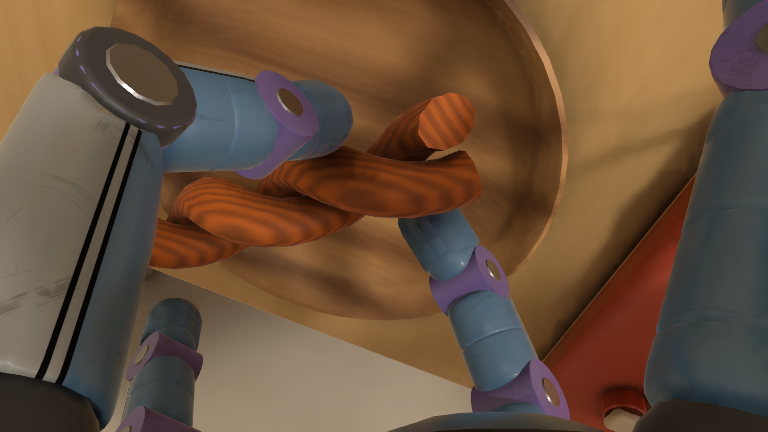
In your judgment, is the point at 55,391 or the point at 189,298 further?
the point at 189,298

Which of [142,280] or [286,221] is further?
[286,221]

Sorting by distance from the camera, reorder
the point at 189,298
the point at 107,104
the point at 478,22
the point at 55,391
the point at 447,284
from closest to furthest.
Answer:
1. the point at 55,391
2. the point at 107,104
3. the point at 447,284
4. the point at 478,22
5. the point at 189,298

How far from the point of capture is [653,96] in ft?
0.758

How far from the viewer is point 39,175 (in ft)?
0.216

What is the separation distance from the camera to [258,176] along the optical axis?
0.131 metres

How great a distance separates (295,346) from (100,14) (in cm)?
62.1

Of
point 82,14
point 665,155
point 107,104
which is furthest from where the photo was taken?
point 82,14

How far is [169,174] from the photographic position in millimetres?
302

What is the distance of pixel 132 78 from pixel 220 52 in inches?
7.66

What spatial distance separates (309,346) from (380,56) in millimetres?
649

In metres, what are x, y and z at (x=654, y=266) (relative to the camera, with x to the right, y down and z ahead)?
(0.133, 0.025, 0.253)

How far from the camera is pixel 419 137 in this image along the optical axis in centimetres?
14.7

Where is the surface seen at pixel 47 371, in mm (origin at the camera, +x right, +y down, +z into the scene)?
(-34, 16, 53)

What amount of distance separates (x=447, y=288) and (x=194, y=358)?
0.333 feet

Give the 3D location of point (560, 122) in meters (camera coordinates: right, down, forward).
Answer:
(0.072, -0.038, 0.211)

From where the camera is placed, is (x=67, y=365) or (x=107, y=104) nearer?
(x=67, y=365)

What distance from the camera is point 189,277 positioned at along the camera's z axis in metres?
0.398

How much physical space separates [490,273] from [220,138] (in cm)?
10.0

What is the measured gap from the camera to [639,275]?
0.261m

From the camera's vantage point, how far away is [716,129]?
2.92 inches

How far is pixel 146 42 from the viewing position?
0.094m

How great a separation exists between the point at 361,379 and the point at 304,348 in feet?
0.335
